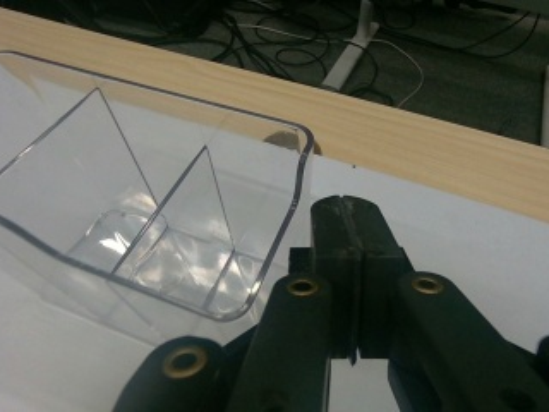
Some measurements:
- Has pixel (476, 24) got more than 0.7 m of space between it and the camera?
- yes
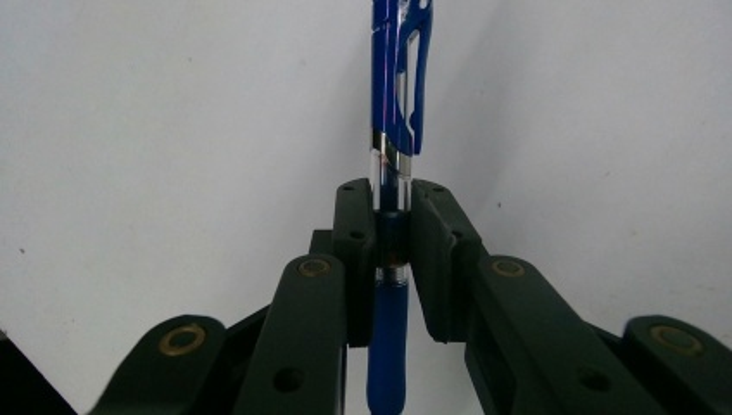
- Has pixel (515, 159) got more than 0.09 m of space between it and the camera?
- yes
